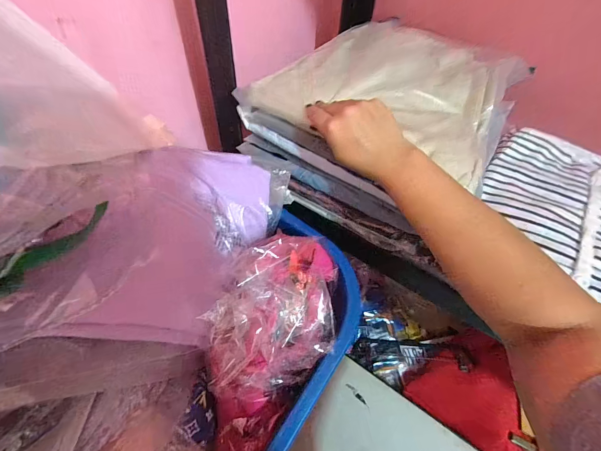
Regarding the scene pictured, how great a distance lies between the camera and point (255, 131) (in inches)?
17.54

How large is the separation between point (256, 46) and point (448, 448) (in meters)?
0.849

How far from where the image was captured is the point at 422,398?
94.7 cm

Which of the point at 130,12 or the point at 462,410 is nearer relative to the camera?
the point at 130,12

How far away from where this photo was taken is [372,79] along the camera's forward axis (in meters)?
0.453

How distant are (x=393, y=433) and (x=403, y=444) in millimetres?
19

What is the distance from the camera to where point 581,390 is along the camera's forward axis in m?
0.201

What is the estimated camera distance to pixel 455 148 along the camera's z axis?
1.225ft

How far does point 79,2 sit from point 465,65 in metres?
0.562

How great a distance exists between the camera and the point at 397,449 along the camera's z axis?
479mm

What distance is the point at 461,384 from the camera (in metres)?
0.911

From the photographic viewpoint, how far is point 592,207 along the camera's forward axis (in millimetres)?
392

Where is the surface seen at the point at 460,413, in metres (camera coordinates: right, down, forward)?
(0.455, 0.537, 0.882)

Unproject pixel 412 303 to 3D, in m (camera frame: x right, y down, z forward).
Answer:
(0.402, 0.279, 1.109)

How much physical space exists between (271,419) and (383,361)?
0.823m

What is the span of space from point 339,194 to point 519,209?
235mm

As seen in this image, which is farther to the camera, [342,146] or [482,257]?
[342,146]

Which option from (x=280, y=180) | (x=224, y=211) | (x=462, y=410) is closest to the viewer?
(x=224, y=211)

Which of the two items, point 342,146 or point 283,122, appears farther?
point 283,122

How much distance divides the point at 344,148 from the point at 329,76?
186 mm

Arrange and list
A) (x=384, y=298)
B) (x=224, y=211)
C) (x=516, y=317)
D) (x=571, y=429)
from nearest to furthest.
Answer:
(x=571, y=429)
(x=516, y=317)
(x=224, y=211)
(x=384, y=298)

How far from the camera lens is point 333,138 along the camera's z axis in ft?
1.112

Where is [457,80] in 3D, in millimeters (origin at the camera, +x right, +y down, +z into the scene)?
(237, -219, 466)
